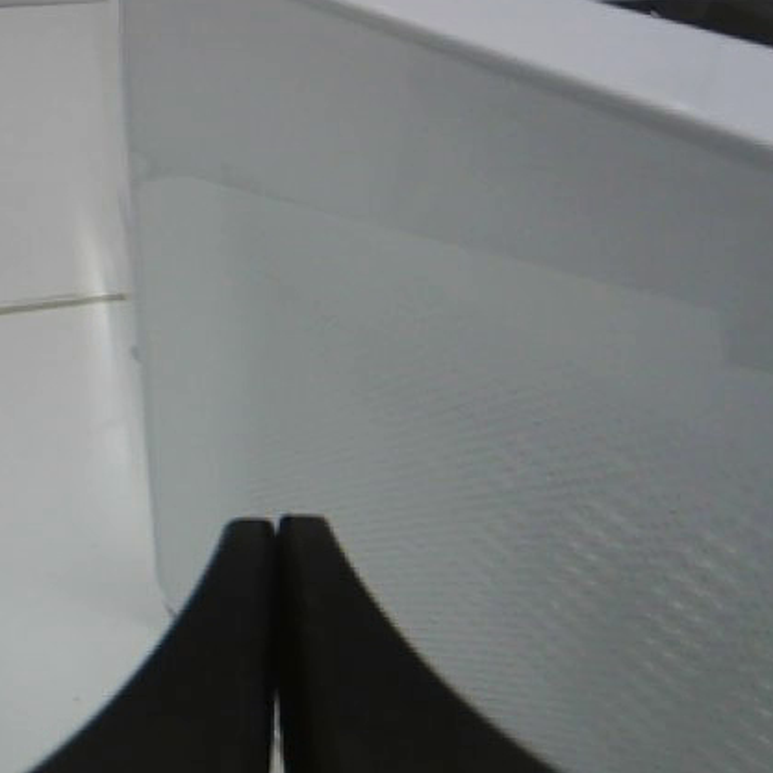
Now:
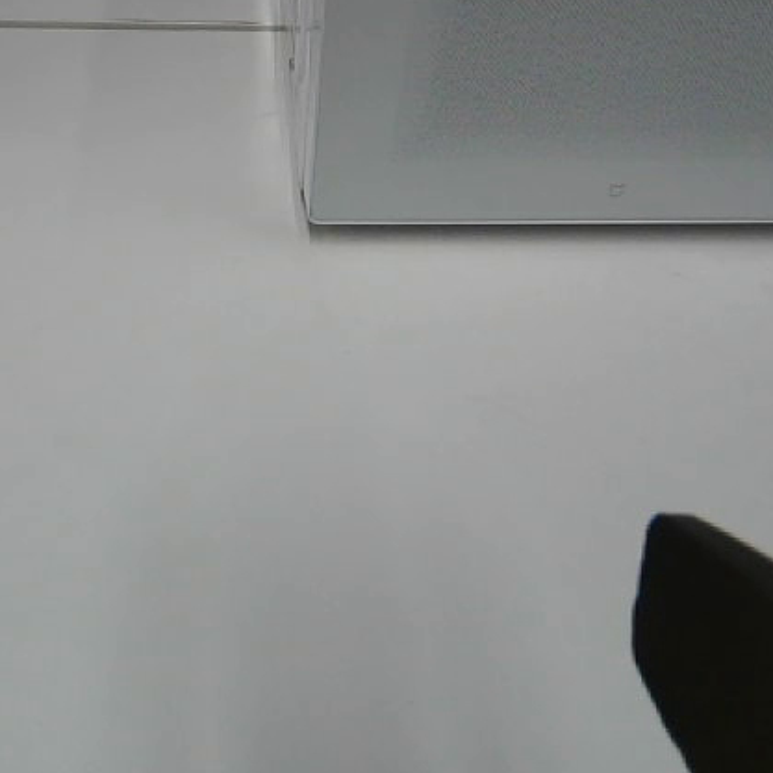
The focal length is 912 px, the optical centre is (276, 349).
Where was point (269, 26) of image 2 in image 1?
[102, 297]
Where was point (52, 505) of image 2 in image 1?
out of view
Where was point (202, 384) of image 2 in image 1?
out of view
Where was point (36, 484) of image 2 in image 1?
out of view
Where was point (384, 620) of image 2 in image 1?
out of view
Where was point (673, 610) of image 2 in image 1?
on the gripper
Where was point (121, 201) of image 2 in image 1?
out of view
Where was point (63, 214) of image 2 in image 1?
out of view
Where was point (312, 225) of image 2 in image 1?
hidden
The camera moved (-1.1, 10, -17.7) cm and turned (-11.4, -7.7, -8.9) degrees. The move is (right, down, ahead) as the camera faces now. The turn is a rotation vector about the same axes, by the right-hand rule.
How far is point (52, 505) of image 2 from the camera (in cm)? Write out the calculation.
Match in image 1: out of view, so can't triangulate
Depth by eye: about 42.3 cm
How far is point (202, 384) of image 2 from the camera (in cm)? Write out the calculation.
Match in image 1: out of view, so can't triangulate
Depth by eye: about 47.2 cm
